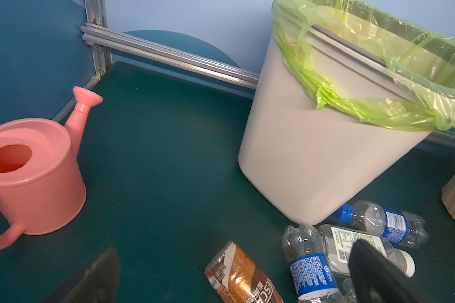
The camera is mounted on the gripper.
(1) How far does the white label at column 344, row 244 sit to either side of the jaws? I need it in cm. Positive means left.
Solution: -18.7
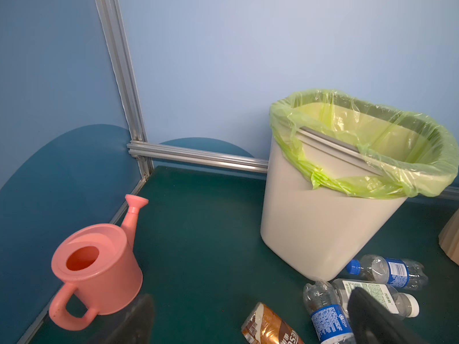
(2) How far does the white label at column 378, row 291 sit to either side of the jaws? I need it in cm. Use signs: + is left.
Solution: -26.4
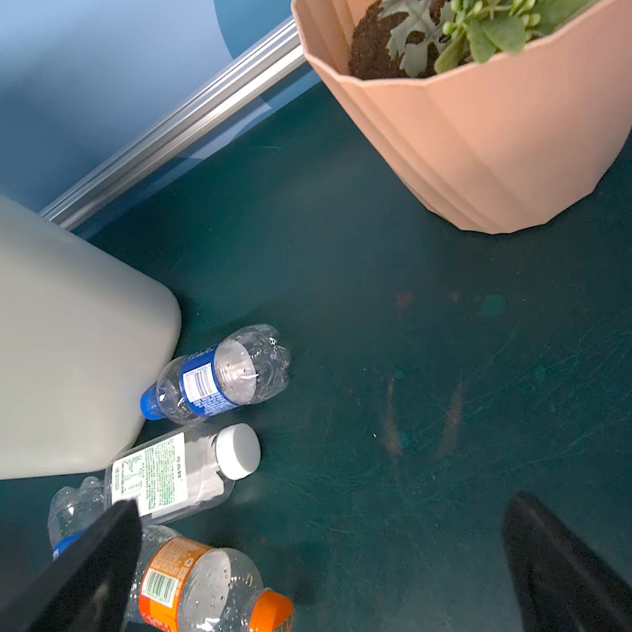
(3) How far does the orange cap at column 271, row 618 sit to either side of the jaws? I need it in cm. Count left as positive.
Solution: +2.3
